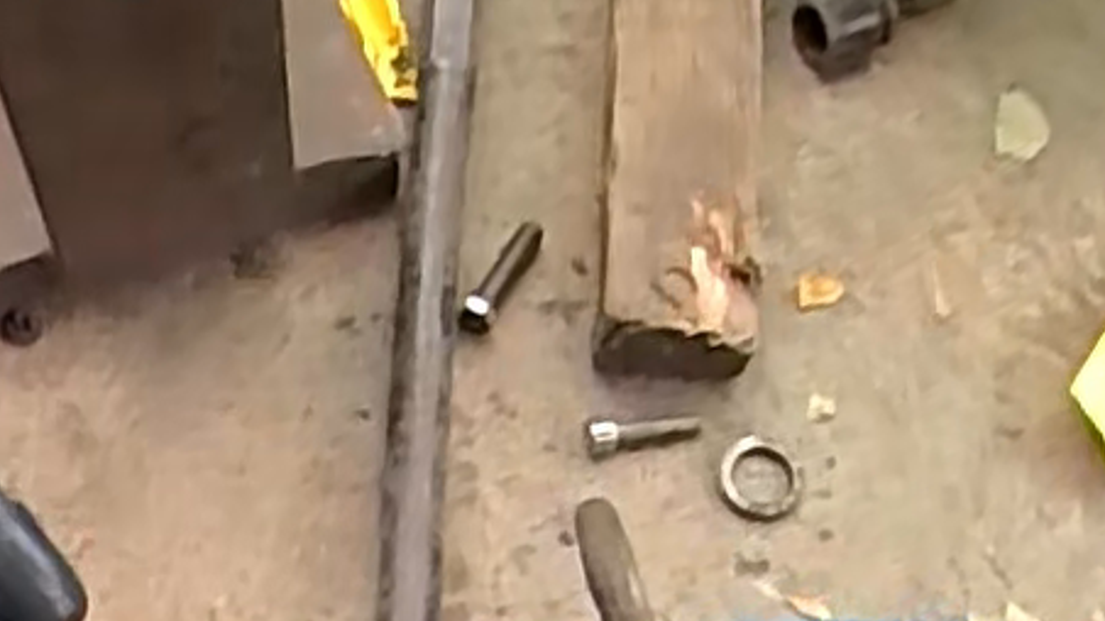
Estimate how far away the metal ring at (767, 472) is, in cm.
61.9
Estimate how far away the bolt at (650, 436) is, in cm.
62.4
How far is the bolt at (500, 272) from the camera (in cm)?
64.8
